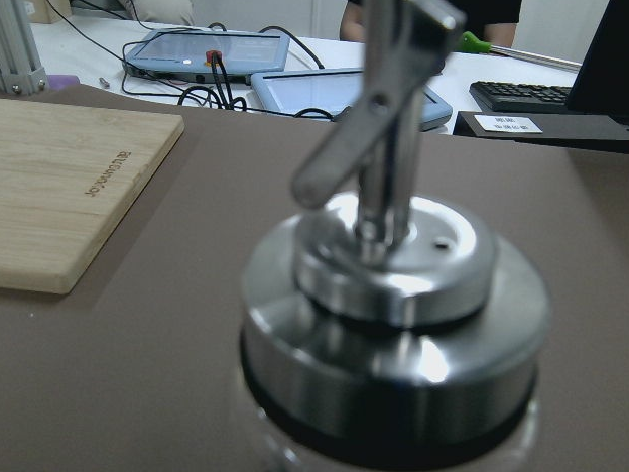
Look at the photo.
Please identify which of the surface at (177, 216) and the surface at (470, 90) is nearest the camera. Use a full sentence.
Between the surface at (470, 90) and the surface at (177, 216), the nearer to the camera turns out to be the surface at (177, 216).
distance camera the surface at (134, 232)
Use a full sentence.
Along the camera's viewing axis, the surface at (134, 232) is 0.347m out.
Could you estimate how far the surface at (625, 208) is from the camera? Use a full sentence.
The surface at (625, 208) has a depth from the camera of 0.415m.
